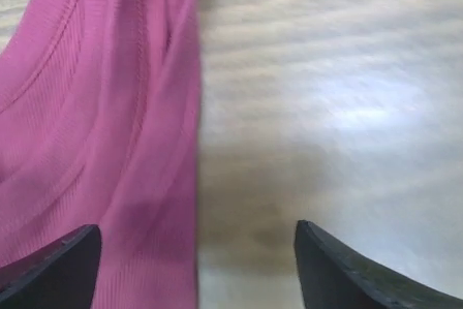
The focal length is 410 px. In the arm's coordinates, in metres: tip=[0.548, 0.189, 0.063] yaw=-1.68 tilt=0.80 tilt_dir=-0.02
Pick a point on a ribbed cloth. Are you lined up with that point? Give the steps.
Ribbed cloth: pixel (71, 132)
Where the gripper would land if lowered vertically: (204, 220)
Gap right in the picture ≈ -0.055 m
Gap up in the picture ≈ 0.038 m
Picture right, in the arm's axes = (cos(yaw), sin(yaw)) = (cos(-1.68), sin(-1.68)) = (-0.109, -0.994)
Picture up, in the arm's axes = (-sin(yaw), cos(yaw)) = (0.994, -0.109)
Move = gap right × picture right + gap up × picture up = -0.055 × (-0.109, -0.994) + 0.038 × (0.994, -0.109) = (0.044, 0.051) m
Goal = tip + move = (0.548, 0.189) + (0.044, 0.051) = (0.592, 0.240) m
Distance to move = √(0.044² + 0.051²) = 0.067 m
Lined up (within 0.02 m)? 0.067 ≥ 0.02, so no
